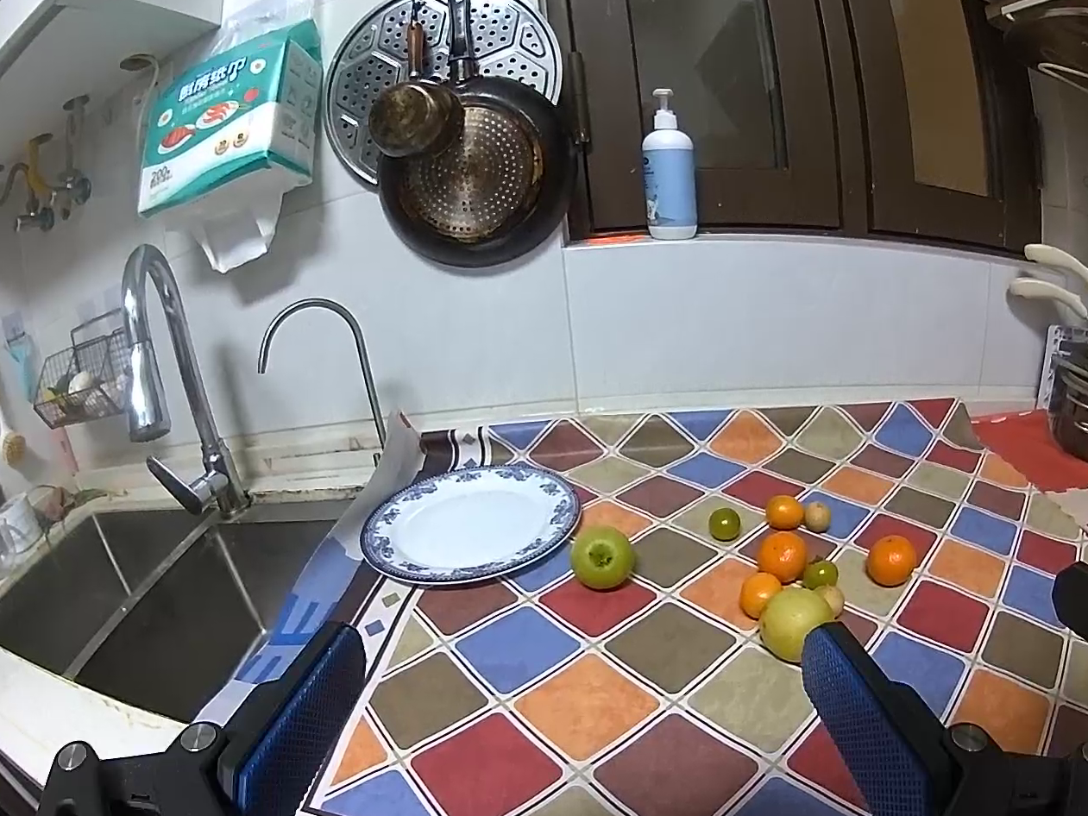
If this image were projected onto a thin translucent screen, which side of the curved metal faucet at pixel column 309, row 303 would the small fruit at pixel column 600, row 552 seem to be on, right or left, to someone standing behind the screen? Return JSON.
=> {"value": "left"}
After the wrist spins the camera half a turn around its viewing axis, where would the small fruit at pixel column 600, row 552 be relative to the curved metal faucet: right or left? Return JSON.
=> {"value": "left"}
